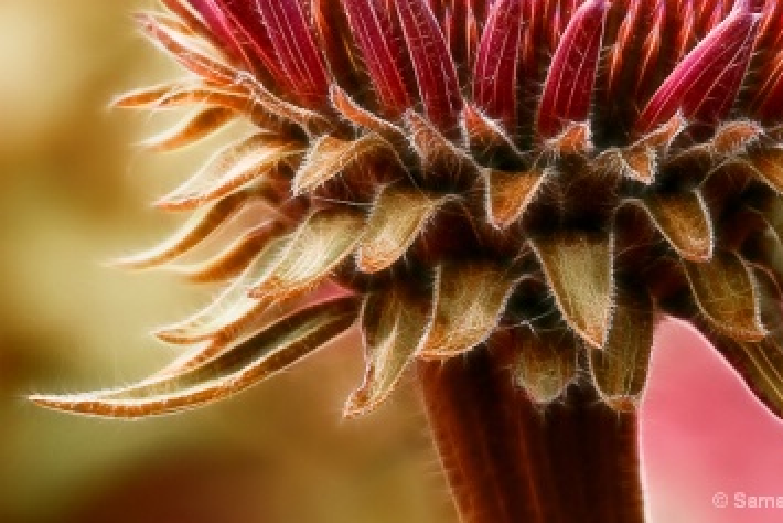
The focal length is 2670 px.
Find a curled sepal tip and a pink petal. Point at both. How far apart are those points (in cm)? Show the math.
Curled sepal tip: pixel (219, 367), depth ~ 9.2 cm
Pink petal: pixel (281, 5), depth ~ 8.9 cm
Difference in the image plane ~ 1.3 cm
Depth difference = 9.2 - 8.9 = 0.3 cm
Distance = sqrt(difference in the image plane**2 + depth difference**2) = sqrt(1.3**2 + 0.3**2) = 1.3 cm
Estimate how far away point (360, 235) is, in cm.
8.8
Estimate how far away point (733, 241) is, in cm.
9.2
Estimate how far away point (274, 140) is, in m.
0.092
